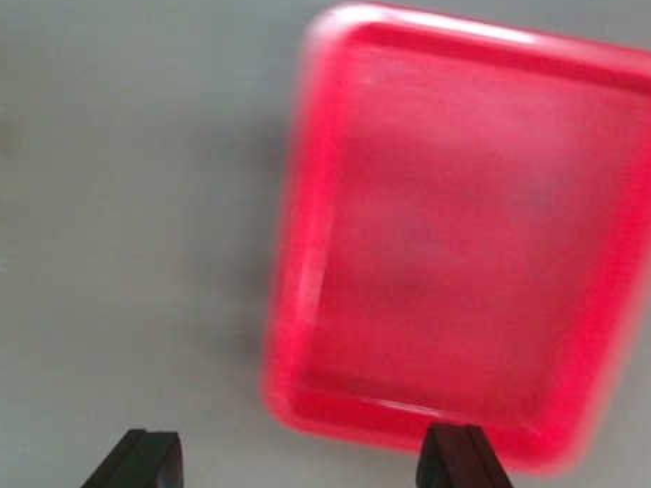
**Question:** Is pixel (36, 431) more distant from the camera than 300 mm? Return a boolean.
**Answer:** True

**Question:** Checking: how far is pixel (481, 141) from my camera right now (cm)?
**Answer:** 39.6 cm

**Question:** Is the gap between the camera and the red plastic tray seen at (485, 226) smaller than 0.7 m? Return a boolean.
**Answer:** True

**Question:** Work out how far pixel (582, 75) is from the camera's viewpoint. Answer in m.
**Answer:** 0.372 m

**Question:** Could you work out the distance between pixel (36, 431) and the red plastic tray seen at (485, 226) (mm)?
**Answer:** 458 mm

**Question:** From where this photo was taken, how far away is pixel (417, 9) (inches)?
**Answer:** 14.8 in

